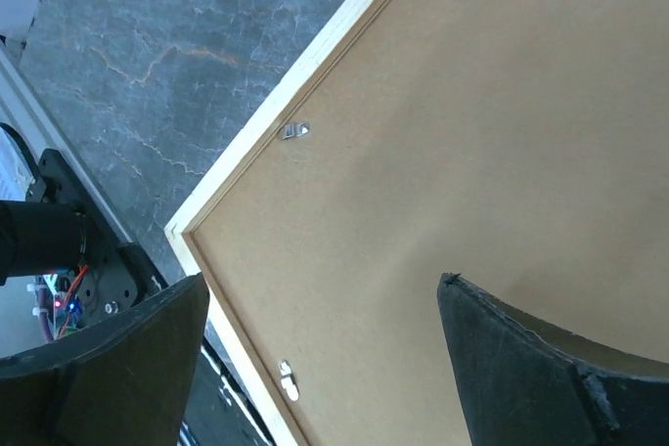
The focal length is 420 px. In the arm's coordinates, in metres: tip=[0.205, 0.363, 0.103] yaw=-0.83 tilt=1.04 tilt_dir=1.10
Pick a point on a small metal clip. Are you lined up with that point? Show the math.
Small metal clip: at (287, 381)
Where the gripper would land if it went straight down: (404, 275)
Offset right in the image ≈ -0.075 m
Offset up in the image ≈ -0.066 m
Image right, in the arm's axes = (cos(yaw), sin(yaw)) = (cos(-0.83), sin(-0.83)) = (0.675, -0.738)
Image up, in the arm's axes = (-sin(yaw), cos(yaw)) = (0.738, 0.675)
Move = offset right × image right + offset up × image up = -0.075 × (0.675, -0.738) + (-0.066) × (0.738, 0.675) = (-0.099, 0.011) m
Goal = tip + move = (0.205, 0.363) + (-0.099, 0.011) = (0.106, 0.374) m
Length of the move = √((-0.099)² + 0.011²) = 0.100 m
Lined up (within 0.02 m)? 0.100 ≥ 0.02, so no
